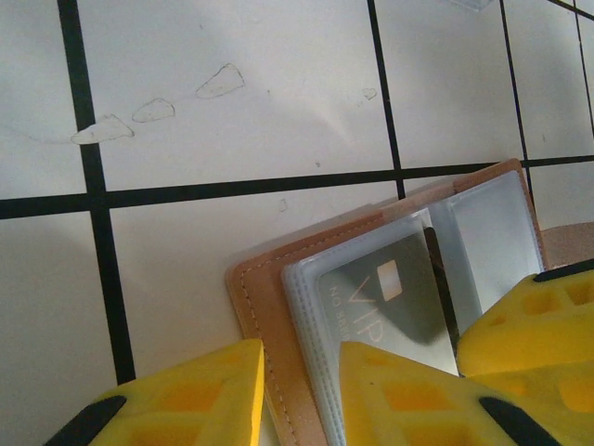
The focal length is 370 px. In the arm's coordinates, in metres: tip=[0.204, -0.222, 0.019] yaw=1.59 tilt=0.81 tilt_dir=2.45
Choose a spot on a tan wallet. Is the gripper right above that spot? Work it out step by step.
Tan wallet: at (264, 308)
Going straight down, the gripper lands at: (284, 353)
Gap right in the picture ≈ -0.006 m
Gap up in the picture ≈ 0.012 m
Picture right, in the arm's axes = (cos(yaw), sin(yaw)) = (cos(1.59), sin(1.59)) = (-0.019, 1.000)
Picture up, in the arm's axes = (-sin(yaw), cos(yaw)) = (-1.000, -0.019)
Move = gap right · picture right + gap up · picture up = -0.006 · (-0.019, 1.000) + 0.012 · (-1.000, -0.019) = (-0.012, -0.006) m
New position = tip + move = (0.204, -0.222) + (-0.012, -0.006) = (0.192, -0.228) m
Distance to move = √((-0.012)² + (-0.006)²) = 0.013 m
Lined up (within 0.02 m)? 0.013 < 0.02, so yes
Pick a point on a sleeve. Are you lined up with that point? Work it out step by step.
Sleeve: at (390, 297)
Going straight down, the gripper lands at: (284, 353)
Gap right in the picture ≈ 0.034 m
Gap up in the picture ≈ 0.014 m
Picture right, in the arm's axes = (cos(yaw), sin(yaw)) = (cos(1.59), sin(1.59)) = (-0.019, 1.000)
Picture up, in the arm's axes = (-sin(yaw), cos(yaw)) = (-1.000, -0.019)
Move = gap right · picture right + gap up · picture up = 0.034 · (-0.019, 1.000) + 0.014 · (-1.000, -0.019) = (-0.015, 0.034) m
New position = tip + move = (0.204, -0.222) + (-0.015, 0.034) = (0.189, -0.188) m
Distance to move = √((-0.015)² + 0.034²) = 0.037 m
Lined up (within 0.02 m)? 0.037 ≥ 0.02, so no
